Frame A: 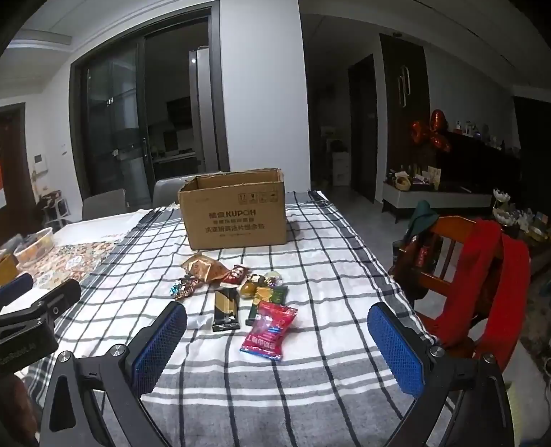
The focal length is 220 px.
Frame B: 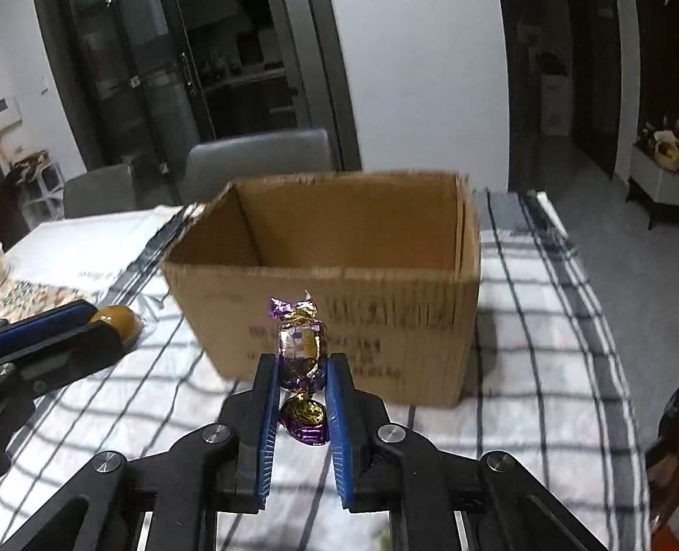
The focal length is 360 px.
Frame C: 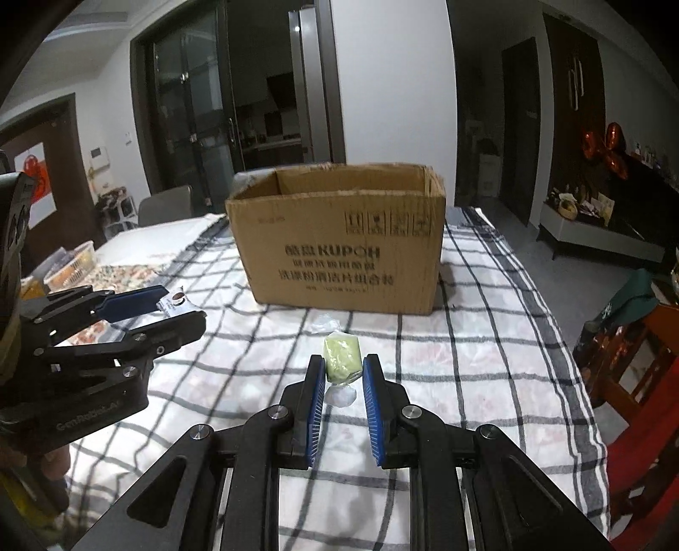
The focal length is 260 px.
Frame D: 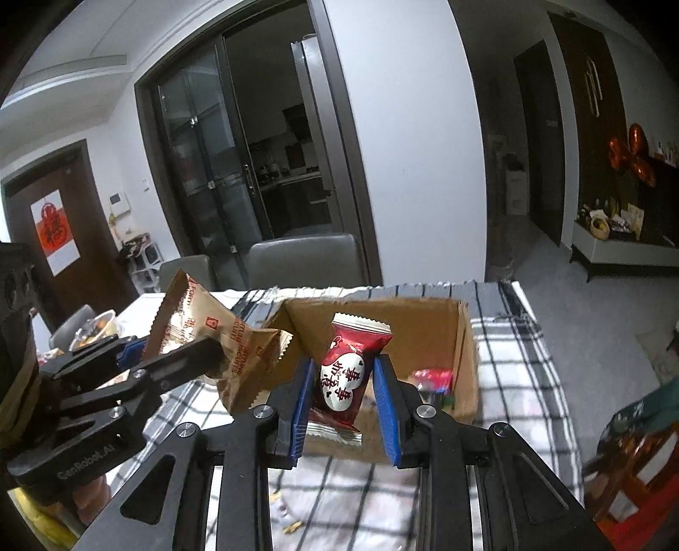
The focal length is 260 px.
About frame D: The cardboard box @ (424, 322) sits 303 mm from the camera.
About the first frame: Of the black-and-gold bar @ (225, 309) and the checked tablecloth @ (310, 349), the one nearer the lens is the checked tablecloth.
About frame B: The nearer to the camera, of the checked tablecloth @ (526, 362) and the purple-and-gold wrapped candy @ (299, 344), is the purple-and-gold wrapped candy.
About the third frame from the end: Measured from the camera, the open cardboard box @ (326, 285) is 225 mm away.
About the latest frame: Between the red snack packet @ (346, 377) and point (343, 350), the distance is 13 mm.
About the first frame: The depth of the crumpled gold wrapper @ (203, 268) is 389 mm.
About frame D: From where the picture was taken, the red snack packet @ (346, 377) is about 112 mm away.
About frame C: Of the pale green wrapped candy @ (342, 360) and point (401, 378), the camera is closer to the pale green wrapped candy @ (342, 360).
